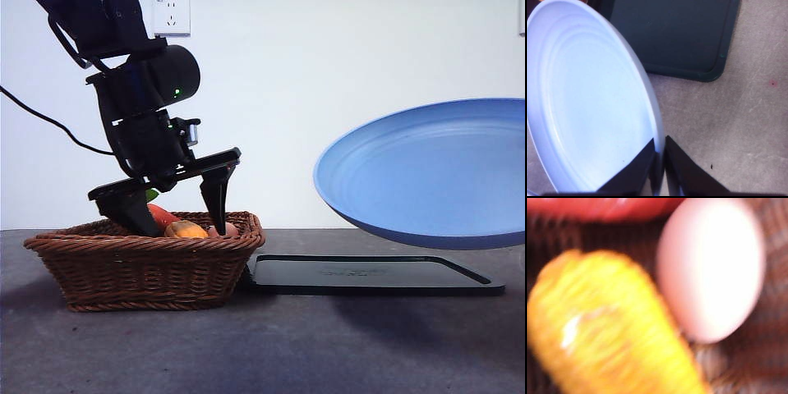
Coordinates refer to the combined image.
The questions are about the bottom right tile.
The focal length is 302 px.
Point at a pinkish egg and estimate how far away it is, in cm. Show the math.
Pixel: (711, 265)
Opposite edges: (680, 204), (745, 319)
Apparent span = √((745 - 680)² + (319 - 204)²) = 132 px
Real span ≈ 5.5 cm
Depth = focal length · real span / apparent span = 302 · 5.5 / 132 = 12.6 cm
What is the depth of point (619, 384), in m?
0.101
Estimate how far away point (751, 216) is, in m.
0.120
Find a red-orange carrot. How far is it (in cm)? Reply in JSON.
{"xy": [579, 198], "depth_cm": 11.6}
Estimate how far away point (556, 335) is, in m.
0.097
